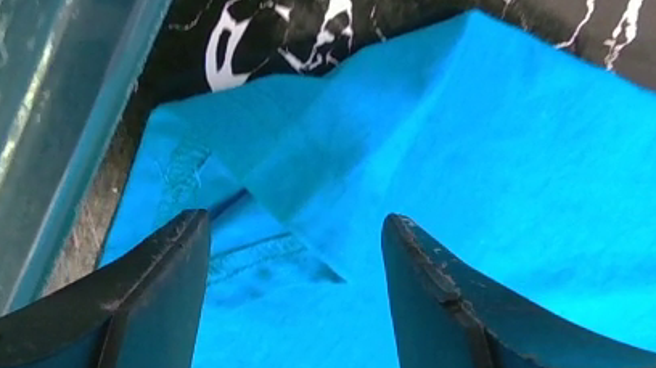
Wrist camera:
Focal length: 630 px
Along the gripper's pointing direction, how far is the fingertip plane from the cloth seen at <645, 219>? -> Estimated 44 mm.
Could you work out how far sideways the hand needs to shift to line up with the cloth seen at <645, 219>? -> Close to 128 mm right.
